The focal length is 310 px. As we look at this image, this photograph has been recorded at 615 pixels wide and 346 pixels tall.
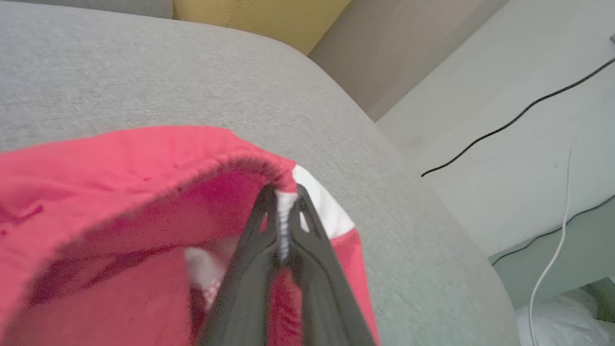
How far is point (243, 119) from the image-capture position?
0.24 meters

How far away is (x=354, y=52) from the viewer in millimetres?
657

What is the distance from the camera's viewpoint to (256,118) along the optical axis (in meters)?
0.25

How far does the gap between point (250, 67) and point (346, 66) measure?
16.21 inches

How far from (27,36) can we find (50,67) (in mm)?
29

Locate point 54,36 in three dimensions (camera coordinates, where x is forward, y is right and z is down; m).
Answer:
(0.167, -0.153, -0.083)

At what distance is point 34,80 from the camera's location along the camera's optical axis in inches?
5.47

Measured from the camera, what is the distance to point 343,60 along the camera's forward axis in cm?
67.2

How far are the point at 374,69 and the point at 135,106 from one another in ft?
1.90

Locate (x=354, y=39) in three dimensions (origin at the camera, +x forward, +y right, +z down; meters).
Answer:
(0.649, 0.099, -0.283)

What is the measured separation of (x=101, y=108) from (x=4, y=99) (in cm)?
4.1

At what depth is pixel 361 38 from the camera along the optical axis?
64.4cm

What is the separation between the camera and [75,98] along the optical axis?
0.487ft

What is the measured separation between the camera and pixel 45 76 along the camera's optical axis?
145 mm

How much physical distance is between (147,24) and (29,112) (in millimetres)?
153

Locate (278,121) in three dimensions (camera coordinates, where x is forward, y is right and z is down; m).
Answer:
(0.275, -0.026, -0.047)

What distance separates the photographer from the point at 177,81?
216mm
